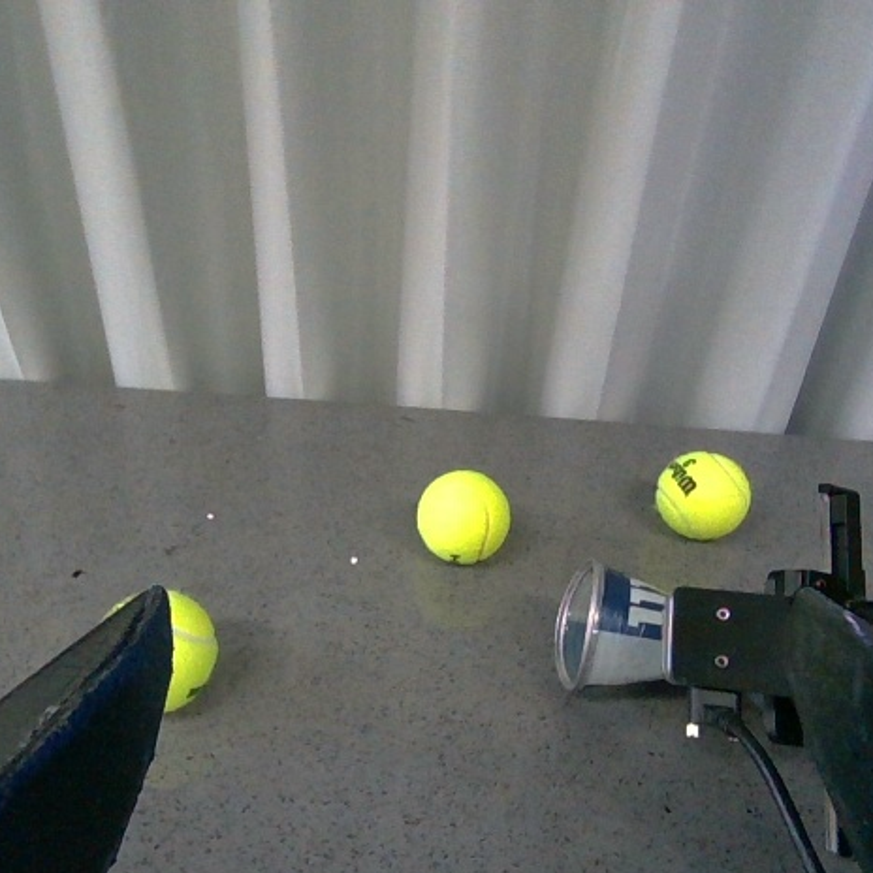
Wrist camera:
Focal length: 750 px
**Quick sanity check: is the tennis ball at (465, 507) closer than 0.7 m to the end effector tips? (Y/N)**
Y

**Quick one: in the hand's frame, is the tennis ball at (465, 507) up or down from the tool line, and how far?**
down by 0.218 m

